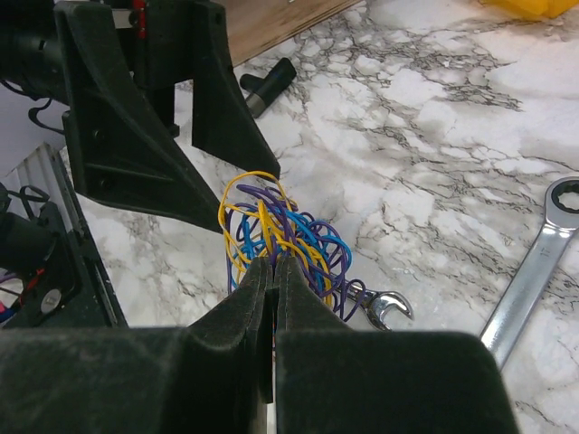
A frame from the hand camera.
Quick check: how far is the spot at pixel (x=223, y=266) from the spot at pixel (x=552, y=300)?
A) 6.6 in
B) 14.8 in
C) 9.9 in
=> C
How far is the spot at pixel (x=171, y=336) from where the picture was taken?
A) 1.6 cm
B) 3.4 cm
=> B
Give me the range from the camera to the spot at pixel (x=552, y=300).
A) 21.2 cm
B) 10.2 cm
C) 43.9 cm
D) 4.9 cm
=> A
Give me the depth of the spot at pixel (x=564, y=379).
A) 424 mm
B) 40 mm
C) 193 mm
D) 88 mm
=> C
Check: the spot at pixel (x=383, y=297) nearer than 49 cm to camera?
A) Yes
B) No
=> A
